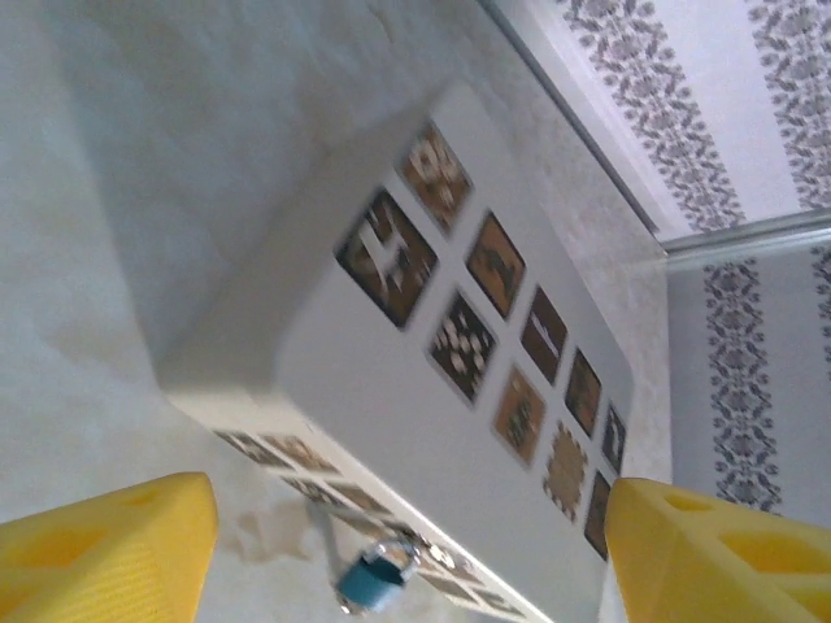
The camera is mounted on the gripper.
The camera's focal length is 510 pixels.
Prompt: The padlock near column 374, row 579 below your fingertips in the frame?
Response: Yes.

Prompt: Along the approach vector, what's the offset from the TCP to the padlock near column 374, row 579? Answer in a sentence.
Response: Measured along the approach axis, the fingertips are short of the padlock near column 374, row 579 by 8.3 cm.

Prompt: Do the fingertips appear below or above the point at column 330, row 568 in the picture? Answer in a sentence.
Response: The fingertips appear above the point at column 330, row 568 in the picture.

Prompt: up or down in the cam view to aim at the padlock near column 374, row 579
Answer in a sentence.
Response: Aiming the end effector at the padlock near column 374, row 579 requires, in the camera image, a move down.

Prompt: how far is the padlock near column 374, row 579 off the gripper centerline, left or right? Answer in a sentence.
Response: The lateral move that lines the hand up with the padlock near column 374, row 579 is 1.6 cm to the left.

